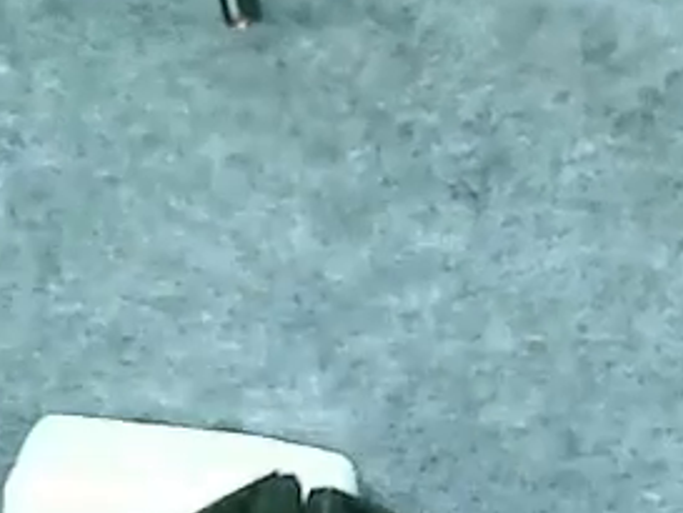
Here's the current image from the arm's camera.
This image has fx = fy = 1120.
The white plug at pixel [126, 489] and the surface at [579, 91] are 3.3 inches apart.
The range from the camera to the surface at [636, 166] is 5.9 inches.
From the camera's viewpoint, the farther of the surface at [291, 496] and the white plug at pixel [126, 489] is the white plug at pixel [126, 489].
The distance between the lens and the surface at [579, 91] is 5.8 inches.
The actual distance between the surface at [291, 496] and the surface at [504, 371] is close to 1.9 inches.
